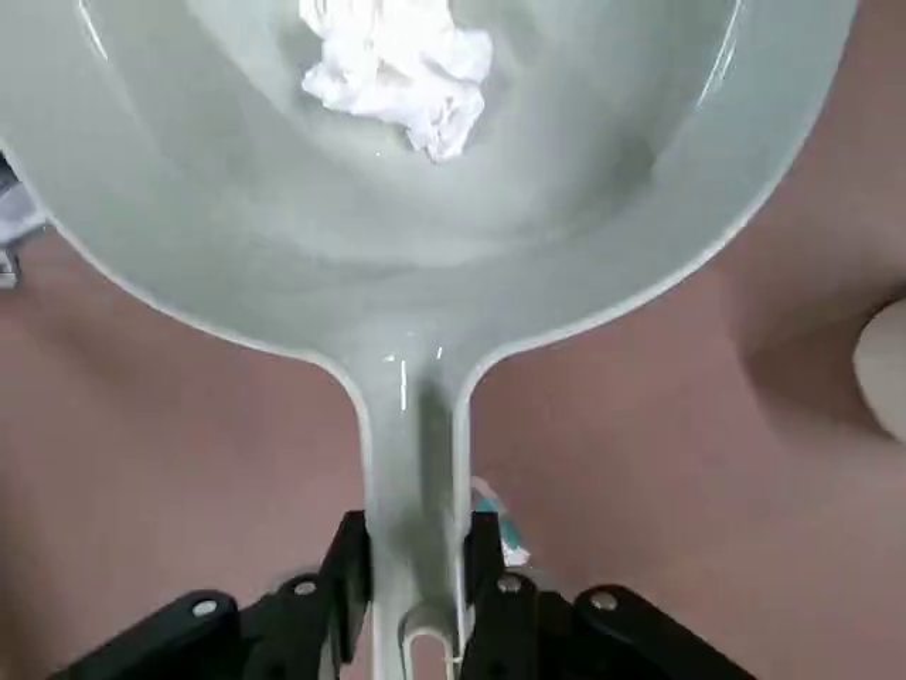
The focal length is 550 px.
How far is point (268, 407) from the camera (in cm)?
55.2
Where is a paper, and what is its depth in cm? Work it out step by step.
Pixel: (398, 64)
Edges: (303, 81), (483, 81)
Size in the image = 483 − 303 = 180 px
True size ≈ 5.9 cm
Depth = focal length × true size ÷ size in the image = 550 × 5.9 ÷ 180 = 18.0 cm
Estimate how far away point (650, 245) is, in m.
0.154
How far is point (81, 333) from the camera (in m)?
0.594
